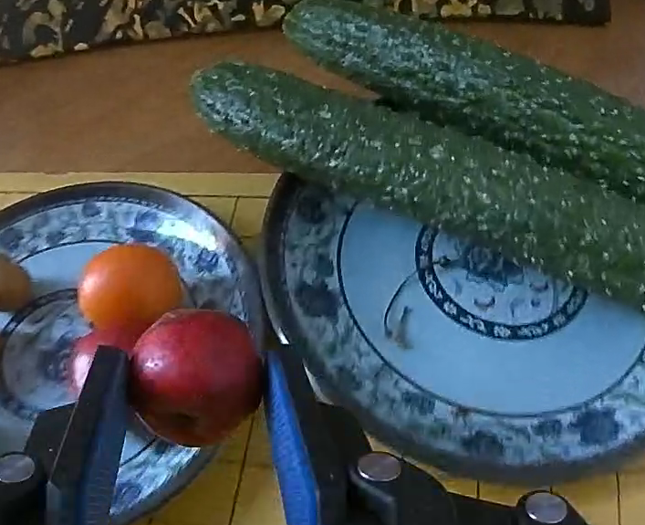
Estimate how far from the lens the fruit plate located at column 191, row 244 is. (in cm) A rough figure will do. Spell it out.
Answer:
twenty centimetres
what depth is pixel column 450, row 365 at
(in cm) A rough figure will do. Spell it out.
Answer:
eighteen centimetres
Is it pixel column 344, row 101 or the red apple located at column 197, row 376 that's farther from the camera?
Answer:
pixel column 344, row 101
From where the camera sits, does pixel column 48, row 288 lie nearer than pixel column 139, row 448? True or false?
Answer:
false
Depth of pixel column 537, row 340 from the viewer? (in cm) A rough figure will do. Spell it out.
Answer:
eighteen centimetres
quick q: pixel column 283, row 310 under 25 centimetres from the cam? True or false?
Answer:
true
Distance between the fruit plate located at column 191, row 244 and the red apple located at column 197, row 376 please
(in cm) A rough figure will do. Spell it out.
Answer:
ten centimetres
